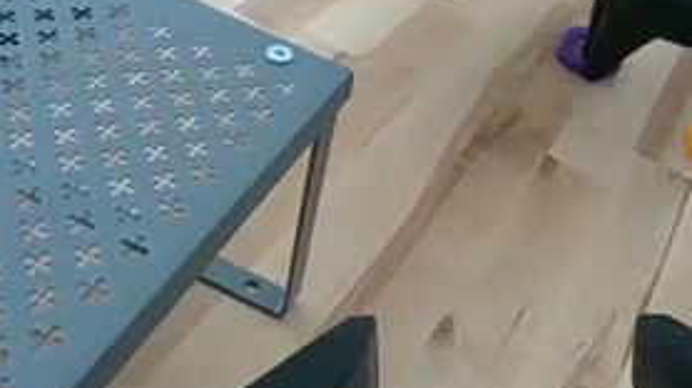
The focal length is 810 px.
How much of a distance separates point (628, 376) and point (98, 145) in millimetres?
265

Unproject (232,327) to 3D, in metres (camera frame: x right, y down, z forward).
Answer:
(-0.048, 0.058, 0.357)

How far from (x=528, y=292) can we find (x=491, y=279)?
0.020 meters

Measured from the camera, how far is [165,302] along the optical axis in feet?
0.677

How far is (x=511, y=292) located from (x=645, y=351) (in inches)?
11.89

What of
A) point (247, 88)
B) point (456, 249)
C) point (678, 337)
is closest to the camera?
point (678, 337)

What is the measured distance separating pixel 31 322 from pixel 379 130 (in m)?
0.298

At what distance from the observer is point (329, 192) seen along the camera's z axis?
424 millimetres

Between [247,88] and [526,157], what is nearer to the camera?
[247,88]

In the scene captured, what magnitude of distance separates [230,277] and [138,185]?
155 mm

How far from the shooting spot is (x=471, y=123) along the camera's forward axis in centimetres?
48.4

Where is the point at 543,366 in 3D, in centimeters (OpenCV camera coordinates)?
(9.2, 8.1, 36.6)

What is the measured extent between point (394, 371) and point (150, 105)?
0.555 ft

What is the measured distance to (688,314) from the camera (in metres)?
0.403

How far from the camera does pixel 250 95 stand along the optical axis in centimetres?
25.6

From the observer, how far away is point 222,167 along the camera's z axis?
9.18 inches

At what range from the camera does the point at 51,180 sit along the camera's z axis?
221 millimetres

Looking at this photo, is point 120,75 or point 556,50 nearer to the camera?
point 120,75

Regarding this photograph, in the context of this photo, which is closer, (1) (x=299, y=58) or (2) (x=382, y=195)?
(1) (x=299, y=58)

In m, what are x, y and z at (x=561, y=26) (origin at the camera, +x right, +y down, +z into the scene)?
(0.159, -0.124, 0.581)

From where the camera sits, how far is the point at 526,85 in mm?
521

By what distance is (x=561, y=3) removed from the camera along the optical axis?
0.604 meters

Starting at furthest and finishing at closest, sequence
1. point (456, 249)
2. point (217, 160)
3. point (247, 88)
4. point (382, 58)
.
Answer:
point (382, 58)
point (456, 249)
point (247, 88)
point (217, 160)
